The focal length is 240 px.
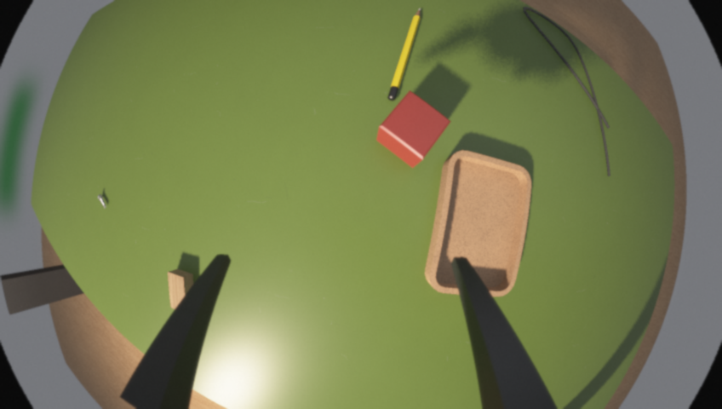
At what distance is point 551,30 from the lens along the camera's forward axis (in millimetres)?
212

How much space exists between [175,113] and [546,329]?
0.526 meters

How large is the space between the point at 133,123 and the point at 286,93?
250 mm

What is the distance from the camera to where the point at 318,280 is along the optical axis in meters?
0.211

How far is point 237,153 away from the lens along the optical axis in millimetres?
214

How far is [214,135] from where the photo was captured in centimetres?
21.4

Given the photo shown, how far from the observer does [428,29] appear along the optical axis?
213 mm

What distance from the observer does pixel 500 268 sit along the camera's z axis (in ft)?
0.675

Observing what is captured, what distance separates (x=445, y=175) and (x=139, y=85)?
17.17 inches

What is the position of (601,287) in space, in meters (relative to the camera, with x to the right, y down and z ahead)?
(0.347, 0.120, 0.205)

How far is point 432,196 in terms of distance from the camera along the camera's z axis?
8.30 inches

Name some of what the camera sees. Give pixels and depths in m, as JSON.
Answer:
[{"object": "bolt", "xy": [101, 199], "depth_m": 0.210}, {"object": "tray", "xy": [479, 221], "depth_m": 0.207}, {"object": "block", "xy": [412, 129], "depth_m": 0.171}, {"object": "pencil", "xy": [403, 58], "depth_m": 0.206}]

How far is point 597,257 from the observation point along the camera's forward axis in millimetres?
206

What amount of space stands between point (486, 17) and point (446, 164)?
0.224 meters

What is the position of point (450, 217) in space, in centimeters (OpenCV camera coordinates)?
(8.1, 1.2, 20.7)
